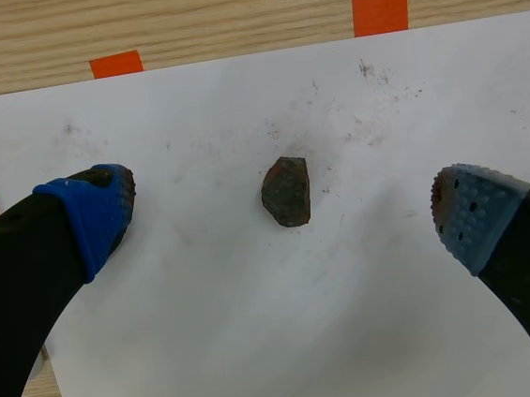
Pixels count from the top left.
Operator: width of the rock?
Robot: 1.8cm
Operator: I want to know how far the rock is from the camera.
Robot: 13.9cm
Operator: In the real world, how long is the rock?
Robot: 2.9cm
